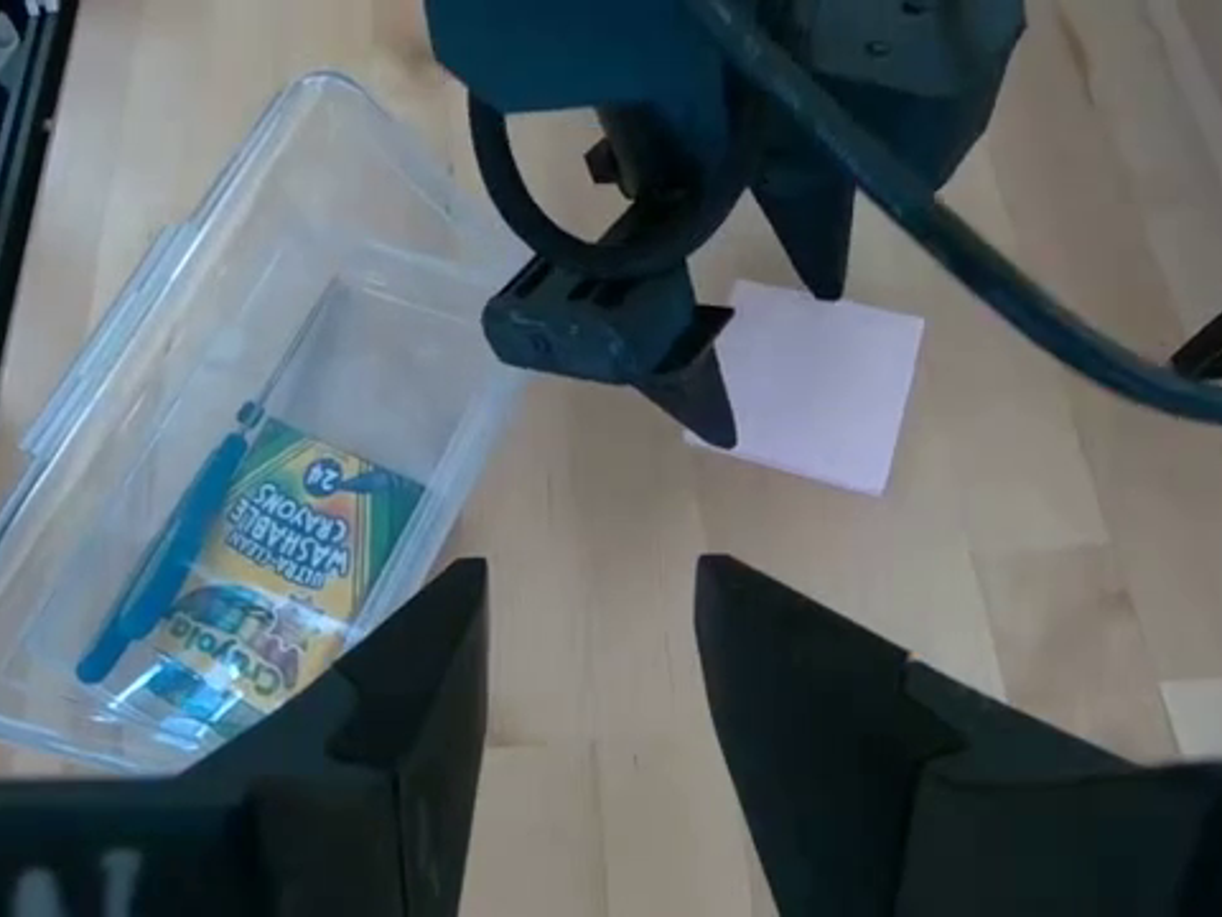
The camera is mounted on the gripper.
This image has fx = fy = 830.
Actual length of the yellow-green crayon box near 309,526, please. 11.1 cm
